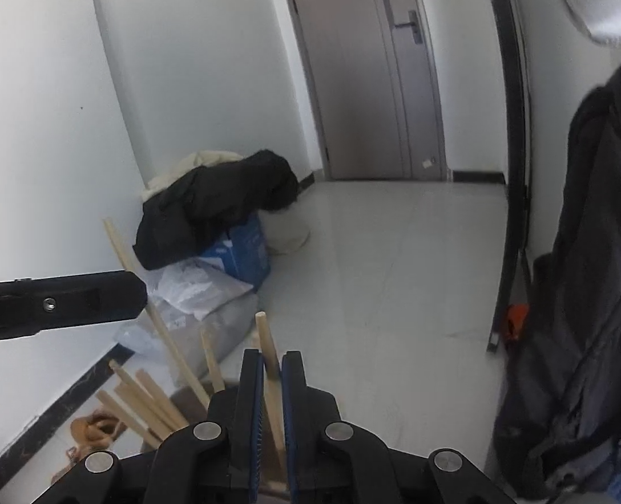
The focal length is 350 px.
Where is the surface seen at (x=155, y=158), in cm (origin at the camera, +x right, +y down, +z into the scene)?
(-57.0, -35.7, 119.3)

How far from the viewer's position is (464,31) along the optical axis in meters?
1.60

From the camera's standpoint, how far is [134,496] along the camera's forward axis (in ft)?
0.18

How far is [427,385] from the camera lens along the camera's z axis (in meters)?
0.82

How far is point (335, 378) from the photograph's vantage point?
903mm

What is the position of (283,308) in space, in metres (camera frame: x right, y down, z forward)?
(-0.094, 0.197, 1.224)

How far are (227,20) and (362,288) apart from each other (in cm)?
147.4

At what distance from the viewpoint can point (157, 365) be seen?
1.02 metres

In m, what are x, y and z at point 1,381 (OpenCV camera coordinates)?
(-0.860, 0.358, 0.651)

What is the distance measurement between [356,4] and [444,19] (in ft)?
1.79

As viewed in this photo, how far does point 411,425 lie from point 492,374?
0.27 metres

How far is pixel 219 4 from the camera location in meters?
1.42

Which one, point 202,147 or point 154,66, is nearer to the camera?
point 154,66

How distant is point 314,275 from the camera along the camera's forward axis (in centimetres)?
139.0

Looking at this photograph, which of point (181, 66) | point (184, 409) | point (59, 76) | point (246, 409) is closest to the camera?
point (246, 409)

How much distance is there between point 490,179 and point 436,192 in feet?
1.29

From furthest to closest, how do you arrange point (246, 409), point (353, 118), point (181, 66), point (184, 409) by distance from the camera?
point (353, 118) → point (181, 66) → point (184, 409) → point (246, 409)

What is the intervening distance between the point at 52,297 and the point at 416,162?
91.05 inches

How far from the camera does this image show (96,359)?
3.166 feet

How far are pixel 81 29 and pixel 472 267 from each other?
5.346ft

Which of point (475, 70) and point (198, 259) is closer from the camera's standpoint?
point (198, 259)

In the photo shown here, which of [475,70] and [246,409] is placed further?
[475,70]

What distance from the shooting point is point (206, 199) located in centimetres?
101.0
